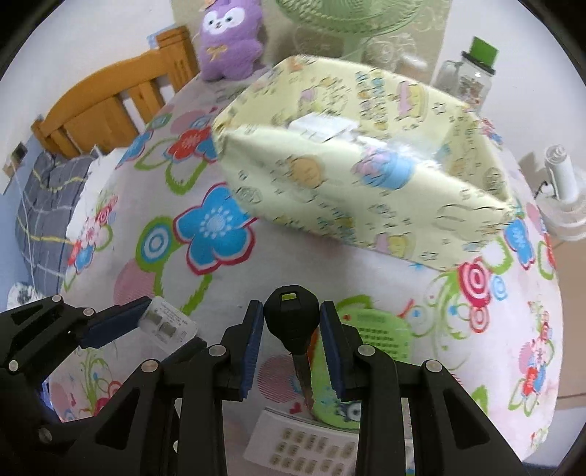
Input: Camera-to-black key at 292,322 range, in centimeters? Round it. Format: JSON
Output: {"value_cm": 12}
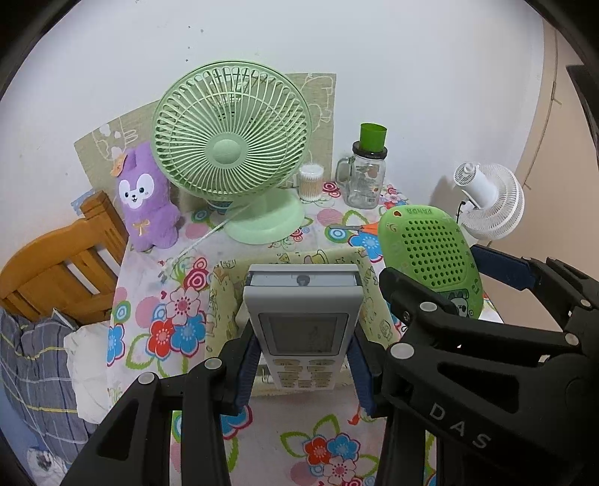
Input: Camera-to-spot at 228,446 range, in centimeters? Round it. Format: JSON
Output: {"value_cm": 21}
